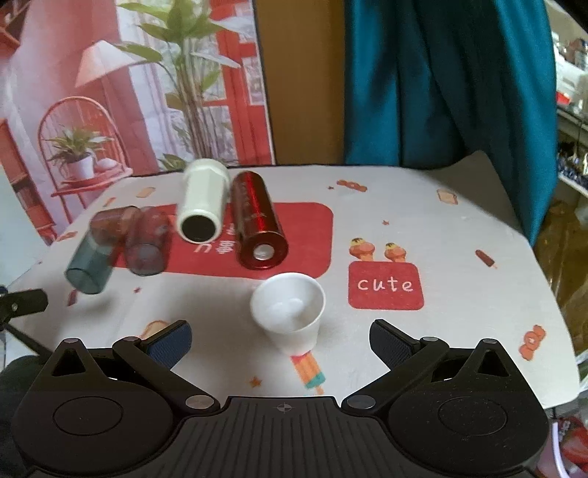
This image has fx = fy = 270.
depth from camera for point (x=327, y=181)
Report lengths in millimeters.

533

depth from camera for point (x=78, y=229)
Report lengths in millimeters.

522

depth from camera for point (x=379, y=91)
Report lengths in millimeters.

441

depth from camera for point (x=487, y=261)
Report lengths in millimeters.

340

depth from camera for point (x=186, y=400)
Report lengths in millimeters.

56

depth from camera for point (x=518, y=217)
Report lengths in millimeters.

375

